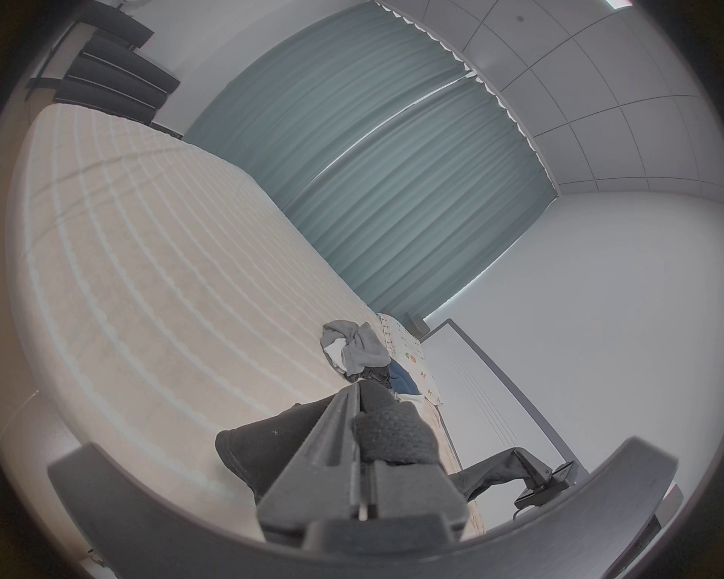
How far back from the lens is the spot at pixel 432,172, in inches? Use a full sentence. Measured from the camera, the spot at pixel 432,172 is 60.9 in away.
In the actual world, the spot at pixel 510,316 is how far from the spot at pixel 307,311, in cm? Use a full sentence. The Euclidean distance from the spot at pixel 510,316 to the spot at pixel 307,311 measures 131.0 cm.
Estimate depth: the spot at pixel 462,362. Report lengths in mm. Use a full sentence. In this image, the depth of the spot at pixel 462,362 is roughly 1143 mm.
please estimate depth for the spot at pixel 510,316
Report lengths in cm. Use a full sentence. Looking through the camera, the spot at pixel 510,316 is about 114.4 cm away.
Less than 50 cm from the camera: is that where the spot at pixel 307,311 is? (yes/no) No.
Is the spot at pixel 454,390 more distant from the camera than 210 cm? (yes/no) No.
